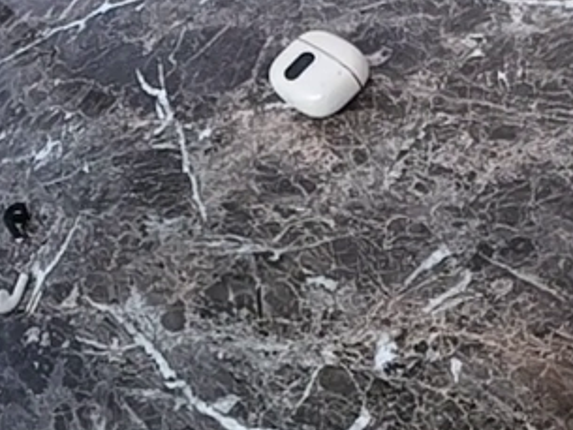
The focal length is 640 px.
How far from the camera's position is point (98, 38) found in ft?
1.69

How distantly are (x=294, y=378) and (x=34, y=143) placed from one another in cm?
32.0

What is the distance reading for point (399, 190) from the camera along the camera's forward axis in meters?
0.29

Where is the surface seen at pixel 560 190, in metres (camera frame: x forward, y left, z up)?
(0.249, -0.112, 0.012)

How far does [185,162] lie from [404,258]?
15.8 centimetres

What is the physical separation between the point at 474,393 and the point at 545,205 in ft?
0.27

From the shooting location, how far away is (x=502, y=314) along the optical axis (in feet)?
0.77

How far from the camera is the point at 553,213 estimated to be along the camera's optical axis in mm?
246

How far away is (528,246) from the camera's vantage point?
244 millimetres

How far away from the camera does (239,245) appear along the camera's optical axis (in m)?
0.32

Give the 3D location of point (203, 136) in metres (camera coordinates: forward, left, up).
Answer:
(0.377, 0.048, 0.047)

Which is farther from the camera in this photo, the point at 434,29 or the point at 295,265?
the point at 434,29

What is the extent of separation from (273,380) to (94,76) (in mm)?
316

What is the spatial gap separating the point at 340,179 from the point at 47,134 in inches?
10.70

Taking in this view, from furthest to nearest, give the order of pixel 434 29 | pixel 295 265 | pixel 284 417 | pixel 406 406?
pixel 434 29, pixel 295 265, pixel 284 417, pixel 406 406

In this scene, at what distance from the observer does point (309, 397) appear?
0.844 feet

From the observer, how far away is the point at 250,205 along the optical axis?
0.33 meters

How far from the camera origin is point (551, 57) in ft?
0.93

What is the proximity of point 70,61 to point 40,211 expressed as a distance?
162 millimetres

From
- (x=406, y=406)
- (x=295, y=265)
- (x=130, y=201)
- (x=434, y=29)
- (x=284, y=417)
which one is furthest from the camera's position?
(x=130, y=201)

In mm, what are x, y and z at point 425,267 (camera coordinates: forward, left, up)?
(262, -58, -21)

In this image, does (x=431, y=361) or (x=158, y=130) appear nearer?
(x=431, y=361)

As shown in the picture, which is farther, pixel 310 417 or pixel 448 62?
pixel 448 62
